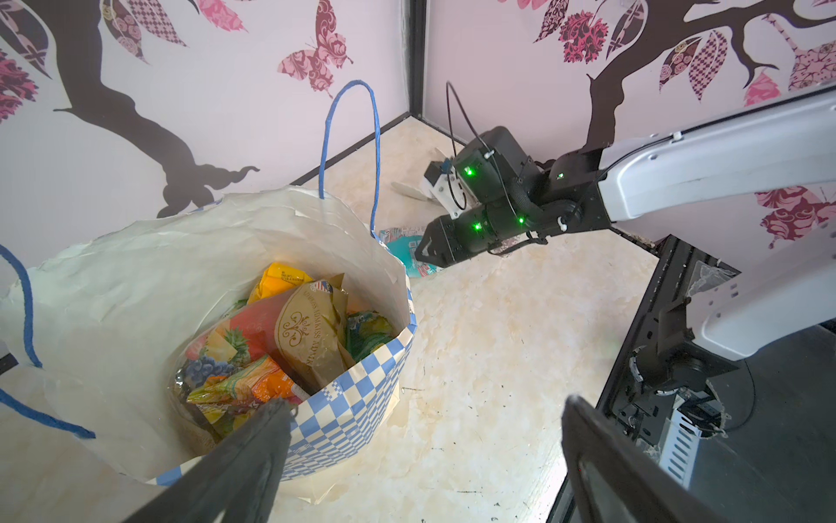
the paper bag at (357,398) from gripper fingertips	6.0 in
